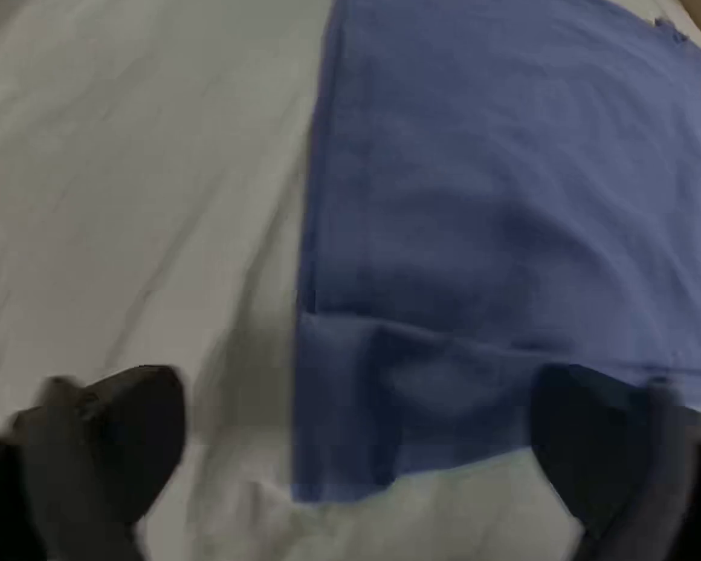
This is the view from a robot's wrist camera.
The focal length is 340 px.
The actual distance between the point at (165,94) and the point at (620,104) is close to 30.6 centimeters.
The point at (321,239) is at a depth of 13.5 centimeters.
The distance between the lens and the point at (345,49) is 16.1 centimeters.
